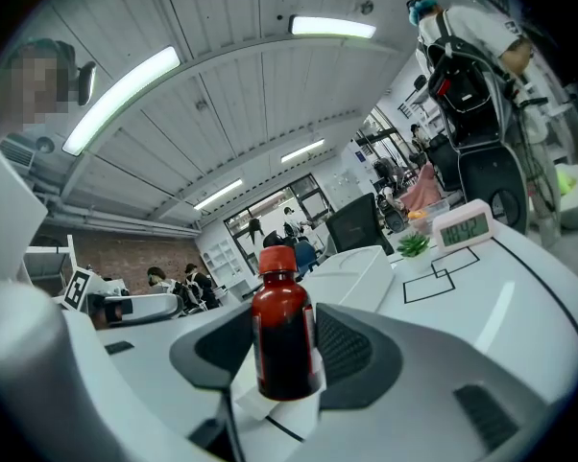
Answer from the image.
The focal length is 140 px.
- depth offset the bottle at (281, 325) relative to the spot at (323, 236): -2.1 metres
